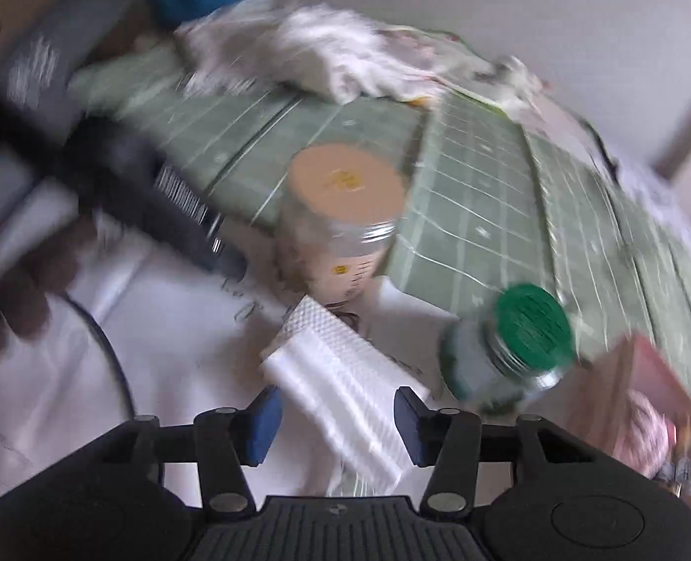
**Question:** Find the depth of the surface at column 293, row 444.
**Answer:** 202 mm.

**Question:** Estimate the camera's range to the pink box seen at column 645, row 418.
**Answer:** 183 mm.

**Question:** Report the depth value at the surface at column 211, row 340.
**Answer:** 230 mm.

